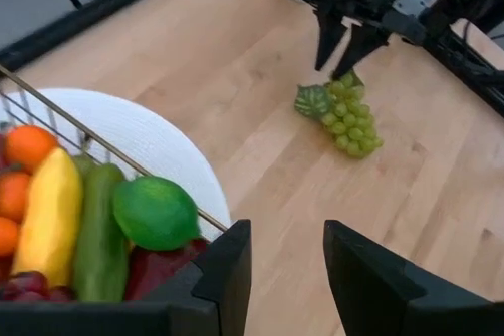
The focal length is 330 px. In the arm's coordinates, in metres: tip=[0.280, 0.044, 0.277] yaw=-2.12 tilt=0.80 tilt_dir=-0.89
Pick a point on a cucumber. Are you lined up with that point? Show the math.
Cucumber: at (100, 262)
Spot straight below the gripper: (182, 288)
Error right in the picture ~ -0.073 m
Error up in the picture ~ 0.009 m
Picture right, in the arm's axes = (cos(yaw), sin(yaw)) = (cos(-2.12), sin(-2.12)) = (-0.522, -0.853)
Picture up, in the arm's axes = (-sin(yaw), cos(yaw)) = (0.853, -0.522)
Move = error right * picture right + error up * picture up = -0.073 * (-0.522, -0.853) + 0.009 * (0.853, -0.522) = (0.046, 0.058) m
New position = tip + move = (0.280, 0.044) + (0.046, 0.058) = (0.326, 0.102) m
Distance to move = sqrt(0.046**2 + 0.058**2) = 0.074 m
Lined up (within 0.02 m)? 0.074 >= 0.02, so no
